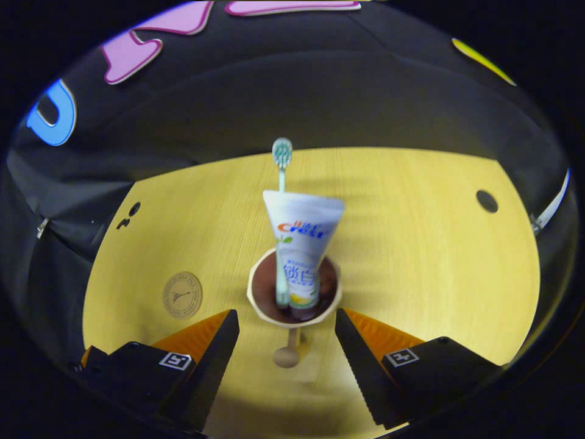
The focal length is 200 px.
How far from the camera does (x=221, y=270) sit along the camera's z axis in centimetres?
27.8

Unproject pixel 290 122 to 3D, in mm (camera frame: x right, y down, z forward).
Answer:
(-1, -185, 292)

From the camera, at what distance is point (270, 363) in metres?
0.18

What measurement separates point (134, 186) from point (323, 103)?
2.340 feet

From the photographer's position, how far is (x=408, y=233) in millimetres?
242

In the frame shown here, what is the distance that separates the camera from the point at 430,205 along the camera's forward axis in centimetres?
25.7

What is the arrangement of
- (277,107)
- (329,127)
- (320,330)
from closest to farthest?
(320,330)
(277,107)
(329,127)

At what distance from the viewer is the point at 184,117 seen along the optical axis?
0.867 ft

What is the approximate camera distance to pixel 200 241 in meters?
0.32

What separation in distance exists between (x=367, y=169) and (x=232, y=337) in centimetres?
34.8

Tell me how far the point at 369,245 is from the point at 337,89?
0.25 meters

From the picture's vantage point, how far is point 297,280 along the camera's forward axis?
5.68 inches

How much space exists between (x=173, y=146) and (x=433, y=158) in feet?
1.83

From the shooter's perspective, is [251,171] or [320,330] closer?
[320,330]

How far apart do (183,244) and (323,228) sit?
31.3 cm

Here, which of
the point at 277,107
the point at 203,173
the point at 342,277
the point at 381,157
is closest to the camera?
the point at 342,277

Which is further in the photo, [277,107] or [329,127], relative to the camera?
[329,127]

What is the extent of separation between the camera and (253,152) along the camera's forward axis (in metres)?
0.40

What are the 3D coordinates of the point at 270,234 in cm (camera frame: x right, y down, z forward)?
(-3.3, 2.6, 29.7)

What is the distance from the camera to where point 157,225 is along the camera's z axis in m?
0.38

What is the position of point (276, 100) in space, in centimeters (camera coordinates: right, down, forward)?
(-2.1, -20.3, 24.5)

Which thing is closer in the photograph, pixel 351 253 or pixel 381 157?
pixel 351 253

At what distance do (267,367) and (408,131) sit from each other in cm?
46.1
